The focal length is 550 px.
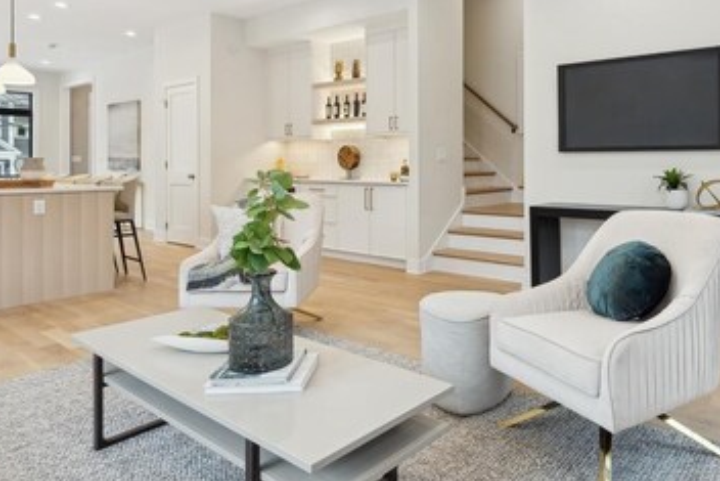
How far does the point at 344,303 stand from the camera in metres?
4.49

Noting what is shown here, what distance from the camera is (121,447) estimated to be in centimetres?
249

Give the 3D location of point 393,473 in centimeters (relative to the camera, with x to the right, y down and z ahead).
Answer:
(14, 77, 200)

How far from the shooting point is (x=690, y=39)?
336 centimetres

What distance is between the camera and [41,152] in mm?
11924

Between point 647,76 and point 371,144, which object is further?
point 371,144

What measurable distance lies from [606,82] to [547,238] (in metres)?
1.28

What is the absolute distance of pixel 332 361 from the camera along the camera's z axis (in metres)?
2.06

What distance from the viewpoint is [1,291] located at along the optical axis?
4.79 metres

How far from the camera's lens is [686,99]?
3.43 meters

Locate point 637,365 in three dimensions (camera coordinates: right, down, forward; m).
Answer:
(0.91, 0.41, 1.73)

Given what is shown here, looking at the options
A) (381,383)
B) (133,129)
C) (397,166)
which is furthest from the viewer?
(133,129)

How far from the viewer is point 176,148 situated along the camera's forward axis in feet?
25.6

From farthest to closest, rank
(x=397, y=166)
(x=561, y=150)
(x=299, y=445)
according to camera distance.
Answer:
(x=397, y=166) → (x=561, y=150) → (x=299, y=445)

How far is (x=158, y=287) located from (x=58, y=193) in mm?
1104

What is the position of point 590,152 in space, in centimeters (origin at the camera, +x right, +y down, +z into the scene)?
(179, -68, 401)

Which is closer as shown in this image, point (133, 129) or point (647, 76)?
point (647, 76)

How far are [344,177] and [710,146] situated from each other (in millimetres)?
4403

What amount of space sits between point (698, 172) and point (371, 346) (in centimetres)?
250

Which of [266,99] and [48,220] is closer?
[48,220]

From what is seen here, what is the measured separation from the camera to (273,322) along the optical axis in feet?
6.19

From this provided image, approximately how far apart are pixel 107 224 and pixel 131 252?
7.54 feet

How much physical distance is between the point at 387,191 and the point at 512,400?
139 inches
